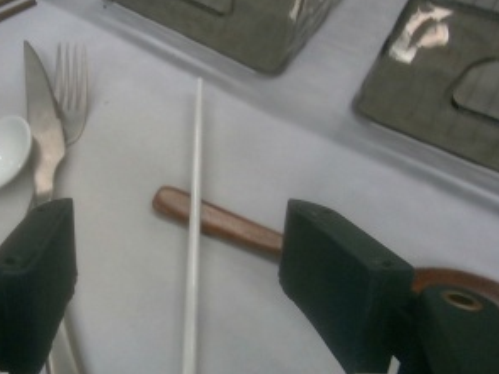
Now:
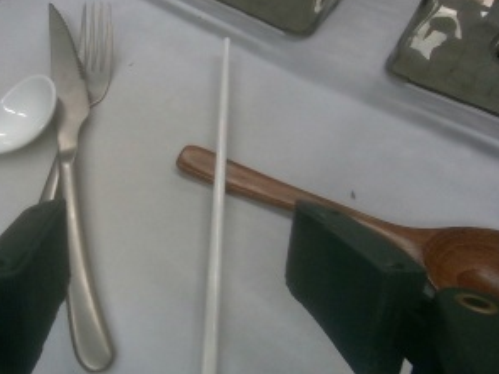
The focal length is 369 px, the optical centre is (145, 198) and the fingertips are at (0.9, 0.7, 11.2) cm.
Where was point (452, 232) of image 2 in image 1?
[418, 273]
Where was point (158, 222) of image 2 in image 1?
[135, 264]
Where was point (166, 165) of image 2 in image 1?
[142, 206]
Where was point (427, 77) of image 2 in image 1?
[390, 116]
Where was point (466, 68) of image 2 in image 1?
[425, 109]
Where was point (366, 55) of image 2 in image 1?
[333, 93]
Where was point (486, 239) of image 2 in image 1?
[449, 279]
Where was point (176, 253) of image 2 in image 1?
[154, 295]
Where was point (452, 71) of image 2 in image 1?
[413, 112]
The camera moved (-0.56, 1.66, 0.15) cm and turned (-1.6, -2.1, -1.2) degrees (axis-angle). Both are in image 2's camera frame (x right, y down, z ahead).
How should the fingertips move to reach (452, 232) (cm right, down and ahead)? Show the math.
Match in image 1: (418, 273)
Lens distortion: small
Corrected for the turn = (418, 273) rotated by (1.6, 2.1, 1.2) degrees = (436, 270)
Disparity in y = 270 - 232 = 38 px
Pixels from centre = 270 - 198 = 72 px
Depth = (focal length * move down - pixels from centre * move ahead) / disparity = (369 * 1.66 - 72 * 0.15) / 38 = (612.54 - 10.8) / 38 = 601.74 / 38 = 15.8 cm
Right of the camera: about 13.3 cm
Down from the camera: about 1.5 cm
Offset = (right, down, depth) - fingertips = (13.3, 1.5, 15.8) - (0.9, 0.7, 11.2) = (12.4, 0.8, 4.6) cm
Would the fingertips close on that exact spot? no
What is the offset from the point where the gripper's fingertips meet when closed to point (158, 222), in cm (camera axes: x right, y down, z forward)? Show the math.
Match in image 1: (135, 264)
Lens distortion: small
Corrected for the turn = (135, 264) rotated by (1.6, 2.1, 1.2) degrees = (147, 253)
Disparity in y = 253 - 222 = 31 px
Pixels from centre = 253 - 198 = 55 px
Depth = (focal length * move down - pixels from centre * move ahead) / disparity = (369 * 1.66 - 55 * 0.15) / 31 = (612.54 - 8.25) / 31 = 604.29 / 31 = 19.5 cm
Right of the camera = (x - centre x) * depth / focal length = (158 - 145) * 19.5 / 369 = 0.7 cm
Down from the camera = (y - centre y) * depth / focal length = (222 - 198) * 19.5 / 369 = 1.3 cm
Offset = (right, down, depth) - fingertips = (0.7, 1.3, 19.5) - (0.9, 0.7, 11.2) = (-0.2, 0.6, 8.3) cm
Would the fingertips close on that exact spot? no
